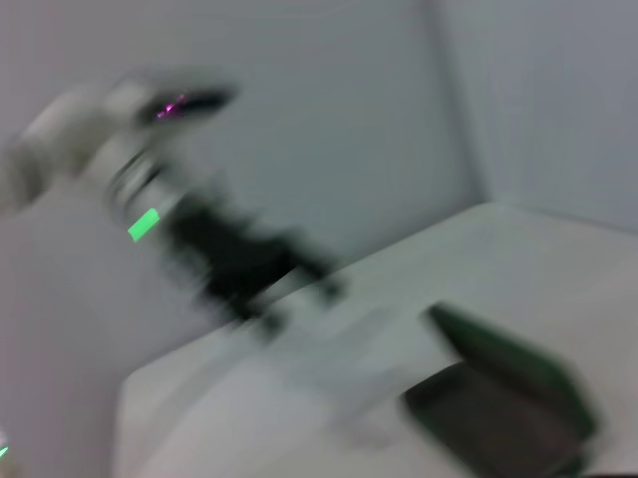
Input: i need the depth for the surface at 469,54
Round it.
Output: Roughly 85 cm.
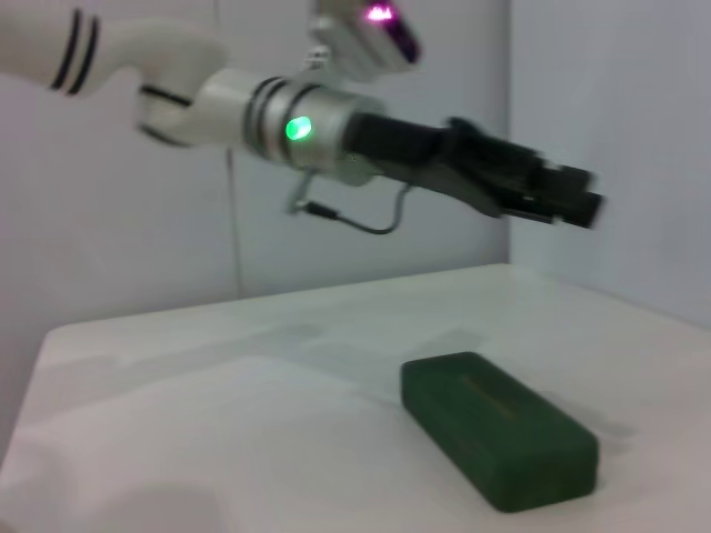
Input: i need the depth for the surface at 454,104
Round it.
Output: Roughly 89 cm.
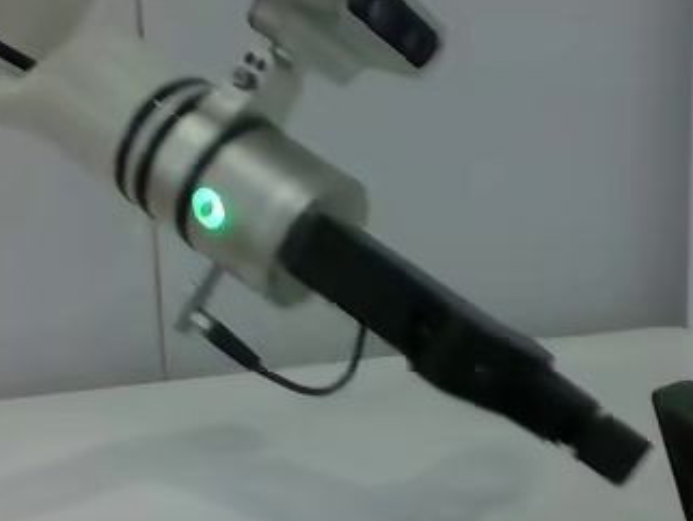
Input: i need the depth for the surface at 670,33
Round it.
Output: Roughly 92 cm.
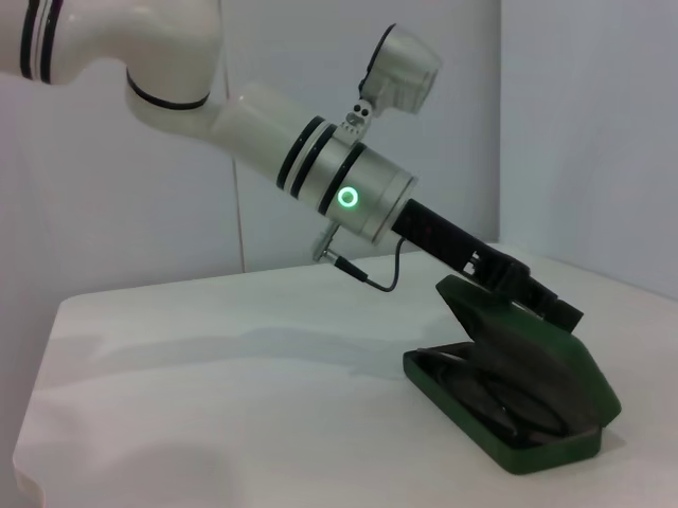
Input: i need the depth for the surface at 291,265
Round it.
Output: Roughly 84 cm.
